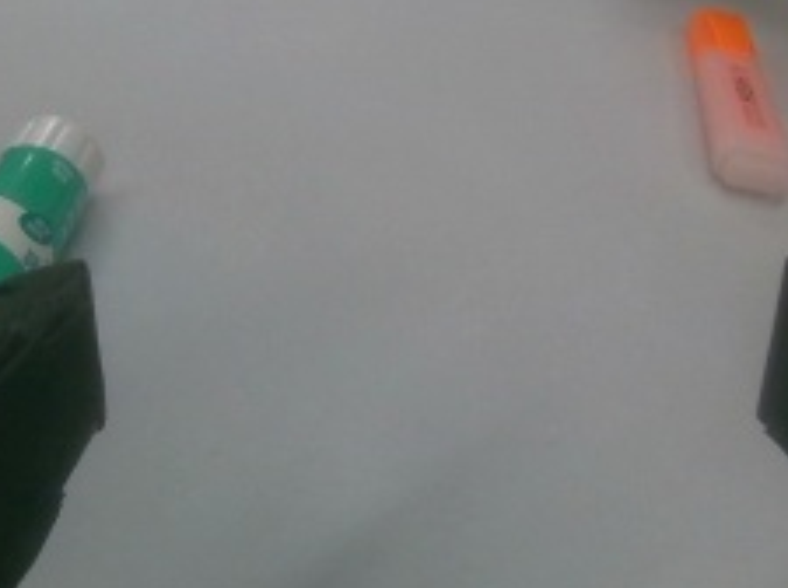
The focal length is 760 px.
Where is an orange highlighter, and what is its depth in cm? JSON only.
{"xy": [751, 162], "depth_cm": 24.9}
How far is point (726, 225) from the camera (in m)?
0.241
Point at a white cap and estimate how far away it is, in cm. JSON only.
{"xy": [50, 131], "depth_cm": 20.5}
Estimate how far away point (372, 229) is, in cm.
22.5
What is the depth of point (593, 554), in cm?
15.8
